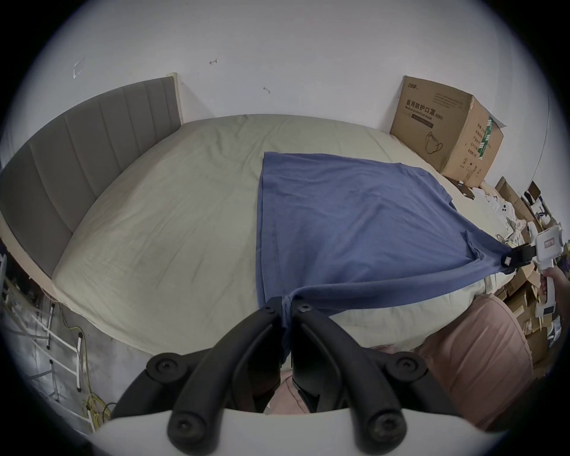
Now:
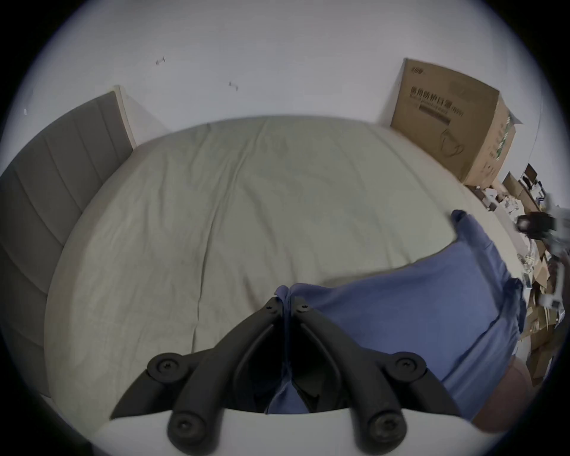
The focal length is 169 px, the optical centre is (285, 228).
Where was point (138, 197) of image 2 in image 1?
[200, 145]
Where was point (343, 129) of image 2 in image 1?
[344, 128]
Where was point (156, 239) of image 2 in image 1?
[218, 158]
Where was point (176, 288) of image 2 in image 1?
[230, 172]
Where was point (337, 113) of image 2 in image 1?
[344, 118]
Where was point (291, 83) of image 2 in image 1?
[310, 92]
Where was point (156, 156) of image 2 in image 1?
[208, 128]
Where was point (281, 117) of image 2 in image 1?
[300, 117]
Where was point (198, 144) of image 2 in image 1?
[240, 125]
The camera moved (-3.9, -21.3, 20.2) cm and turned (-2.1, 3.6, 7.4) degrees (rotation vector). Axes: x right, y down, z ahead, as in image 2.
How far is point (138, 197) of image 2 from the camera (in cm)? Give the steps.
Same point in image 1: (200, 145)
Lens distortion: too large to triangulate
Depth ≈ 30.0 cm
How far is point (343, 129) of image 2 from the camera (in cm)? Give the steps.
Same point in image 1: (344, 128)
Lens distortion: too large to triangulate
Depth ≈ 58.9 cm
